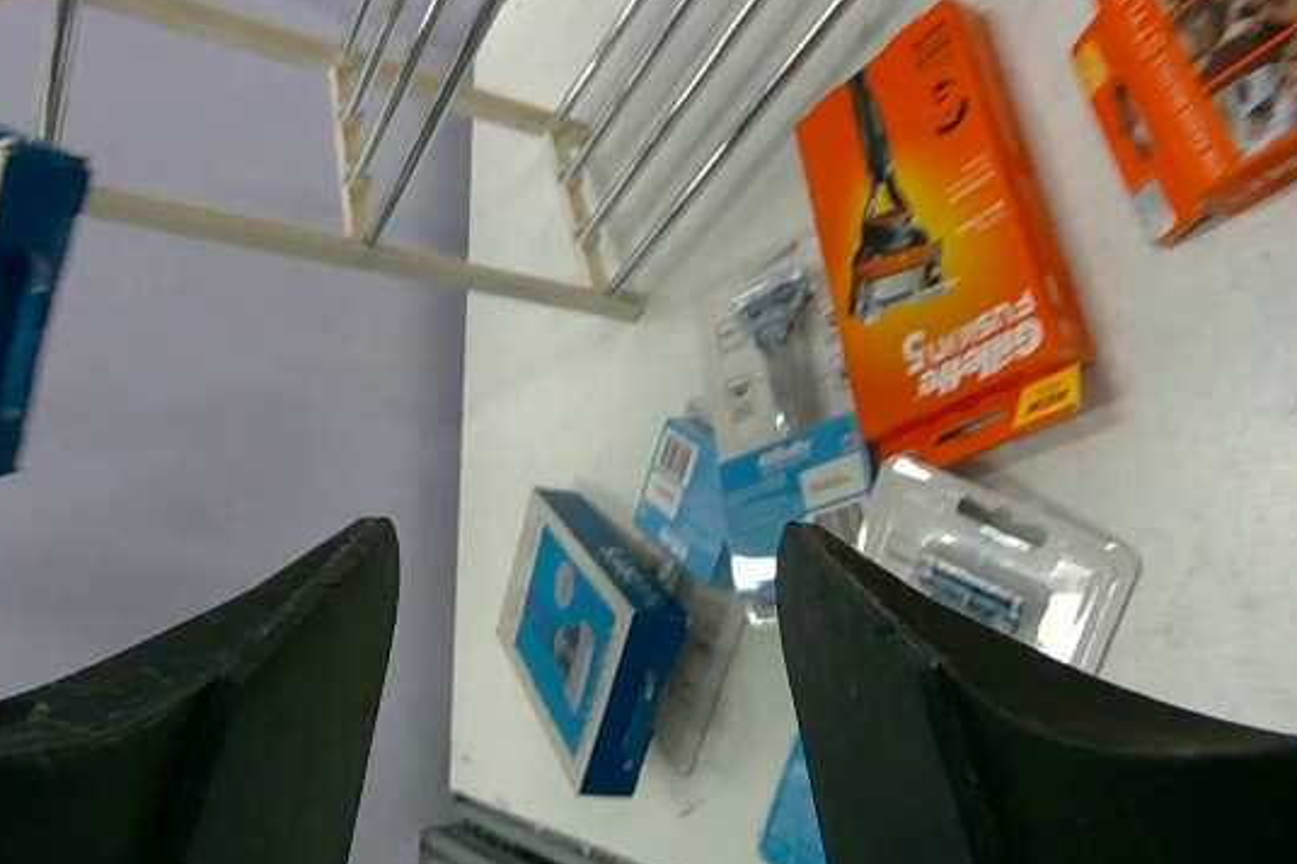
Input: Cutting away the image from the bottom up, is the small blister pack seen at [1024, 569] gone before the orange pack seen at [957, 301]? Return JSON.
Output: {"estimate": "yes"}
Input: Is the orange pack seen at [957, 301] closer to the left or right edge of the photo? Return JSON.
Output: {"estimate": "right"}
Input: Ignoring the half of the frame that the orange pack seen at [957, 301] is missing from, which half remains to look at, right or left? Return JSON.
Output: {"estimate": "right"}
